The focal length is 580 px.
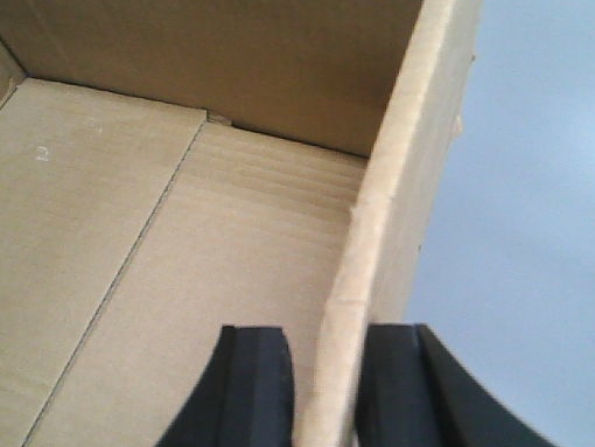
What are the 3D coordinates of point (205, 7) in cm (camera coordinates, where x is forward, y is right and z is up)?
(27.5, -4.4, 10.3)

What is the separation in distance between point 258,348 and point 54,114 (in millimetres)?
328

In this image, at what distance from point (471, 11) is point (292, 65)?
0.136 metres

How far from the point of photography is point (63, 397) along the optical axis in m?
0.292

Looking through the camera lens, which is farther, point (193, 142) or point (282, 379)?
point (193, 142)

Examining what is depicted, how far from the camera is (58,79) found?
1.281 feet

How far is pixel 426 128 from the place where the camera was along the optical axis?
0.125 meters

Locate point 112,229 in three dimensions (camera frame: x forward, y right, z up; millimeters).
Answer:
(336, -106, -3)

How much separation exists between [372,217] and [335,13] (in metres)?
0.176

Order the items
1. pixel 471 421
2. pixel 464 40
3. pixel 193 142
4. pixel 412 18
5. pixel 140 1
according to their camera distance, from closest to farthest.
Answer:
1. pixel 471 421
2. pixel 464 40
3. pixel 412 18
4. pixel 140 1
5. pixel 193 142

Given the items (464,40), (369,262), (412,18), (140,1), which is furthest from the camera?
(140,1)

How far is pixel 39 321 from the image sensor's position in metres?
0.313

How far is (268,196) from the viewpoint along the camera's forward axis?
337mm

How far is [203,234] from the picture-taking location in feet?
1.087

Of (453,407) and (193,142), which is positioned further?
(193,142)

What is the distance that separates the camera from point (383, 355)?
9.7 centimetres

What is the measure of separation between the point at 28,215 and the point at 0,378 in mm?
95

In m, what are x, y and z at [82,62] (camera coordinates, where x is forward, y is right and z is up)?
(0.359, -0.132, 0.099)

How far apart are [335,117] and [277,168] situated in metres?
0.050

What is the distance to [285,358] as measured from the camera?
99 mm

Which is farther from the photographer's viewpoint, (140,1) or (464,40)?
(140,1)

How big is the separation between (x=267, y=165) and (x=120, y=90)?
0.113 m

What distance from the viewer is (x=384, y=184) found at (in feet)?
0.338
